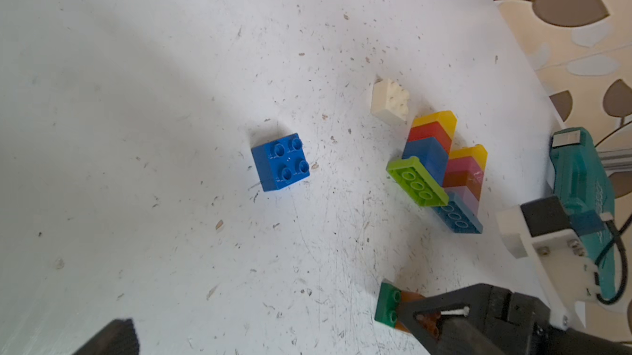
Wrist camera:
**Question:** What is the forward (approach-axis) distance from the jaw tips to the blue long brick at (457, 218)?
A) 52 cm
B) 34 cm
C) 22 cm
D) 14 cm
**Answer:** C

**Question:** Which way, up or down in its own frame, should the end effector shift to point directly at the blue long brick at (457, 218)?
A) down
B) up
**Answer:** A

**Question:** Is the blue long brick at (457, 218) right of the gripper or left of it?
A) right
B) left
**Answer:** A

